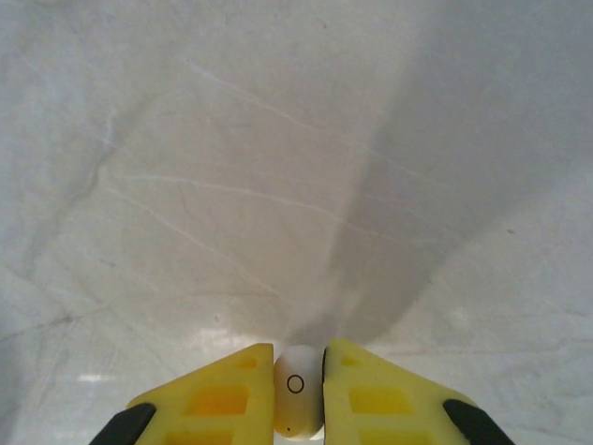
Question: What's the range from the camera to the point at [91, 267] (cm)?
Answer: The point at [91, 267] sits about 10.1 centimetres away.

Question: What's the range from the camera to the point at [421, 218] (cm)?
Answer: The point at [421, 218] sits about 9.2 centimetres away.

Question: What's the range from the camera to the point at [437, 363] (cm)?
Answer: The point at [437, 363] sits about 10.2 centimetres away.

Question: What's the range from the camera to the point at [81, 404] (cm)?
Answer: The point at [81, 404] sits about 11.4 centimetres away.

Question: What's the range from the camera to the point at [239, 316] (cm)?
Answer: The point at [239, 316] sits about 10.2 centimetres away.

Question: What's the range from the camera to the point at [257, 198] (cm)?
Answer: The point at [257, 198] sits about 9.3 centimetres away.

